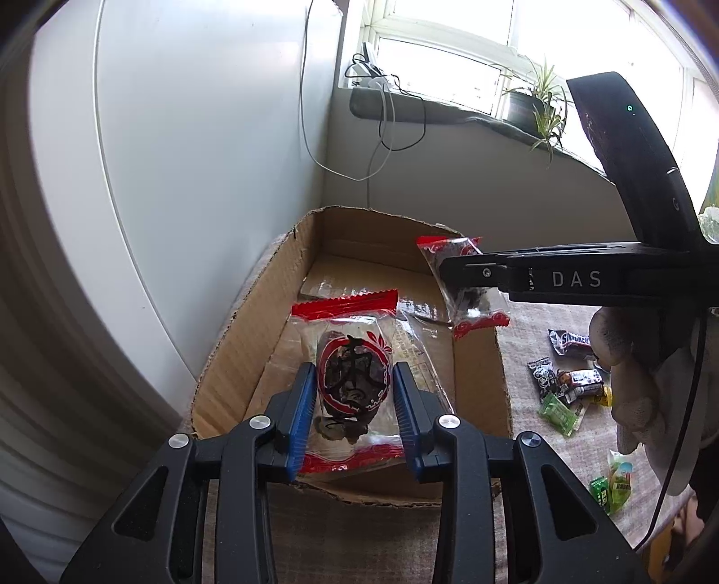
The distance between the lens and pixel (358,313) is 133 mm.
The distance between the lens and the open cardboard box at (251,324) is 181 mm.
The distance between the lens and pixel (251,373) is 182 mm.
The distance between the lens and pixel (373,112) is 548 mm.
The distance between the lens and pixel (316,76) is 370 mm.
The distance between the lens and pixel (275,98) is 253 mm.
